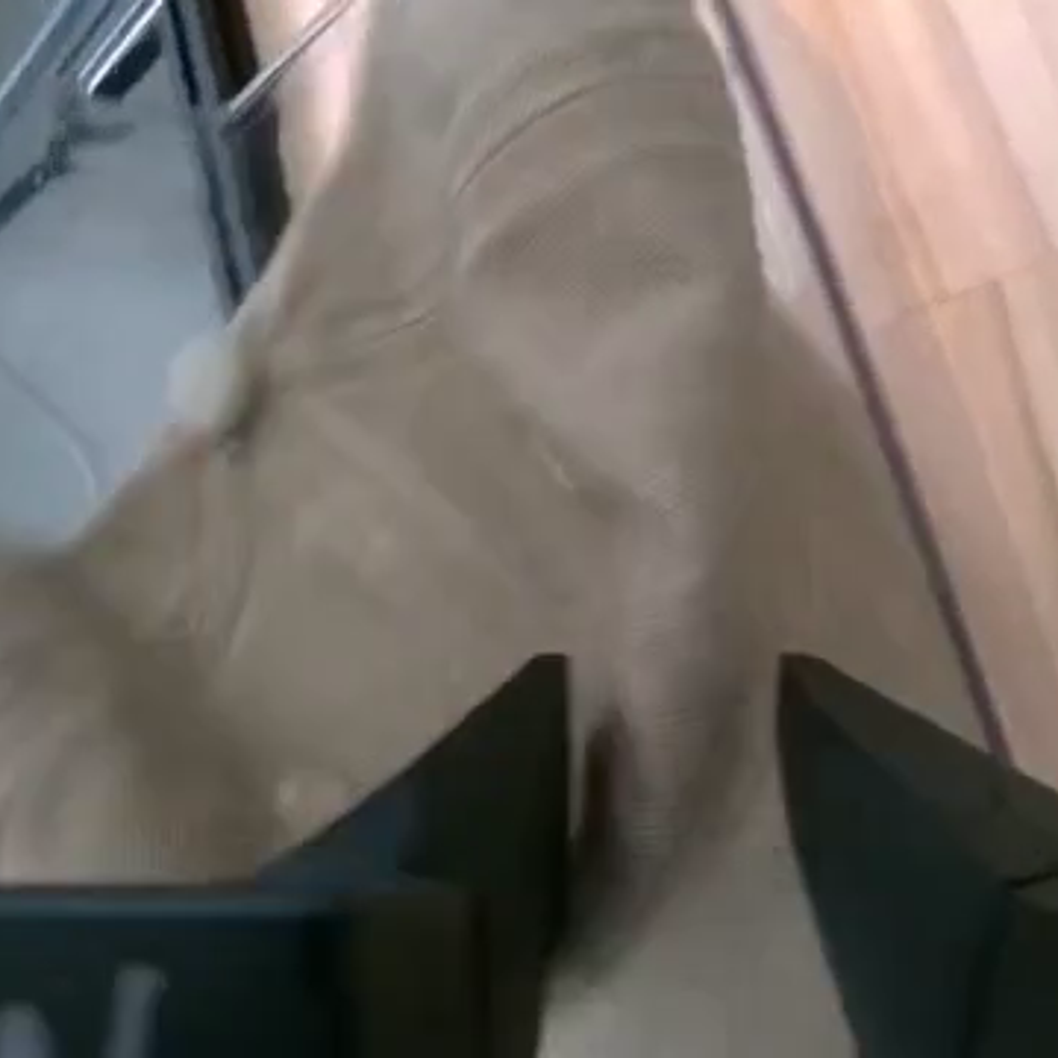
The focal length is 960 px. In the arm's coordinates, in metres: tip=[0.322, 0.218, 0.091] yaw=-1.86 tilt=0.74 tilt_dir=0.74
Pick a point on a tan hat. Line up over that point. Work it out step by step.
Tan hat: pixel (498, 471)
Where the gripper would land: (680, 704)
Gap right in the picture ≈ -0.039 m
Gap up in the picture ≈ 0.029 m
Picture right, in the arm's axes = (cos(yaw), sin(yaw)) = (cos(-1.86), sin(-1.86)) = (-0.285, -0.958)
Picture up, in the arm's axes = (-sin(yaw), cos(yaw)) = (0.958, -0.285)
Move = gap right * picture right + gap up * picture up = -0.039 * (-0.285, -0.958) + 0.029 * (0.958, -0.285) = (0.039, 0.029) m
New position = tip + move = (0.322, 0.218) + (0.039, 0.029) = (0.361, 0.247) m
Length of the move = sqrt(0.039^2 + 0.029^2) = 0.049 m
Already lined up (within 0.02 m)? 0.049 >= 0.02, so no
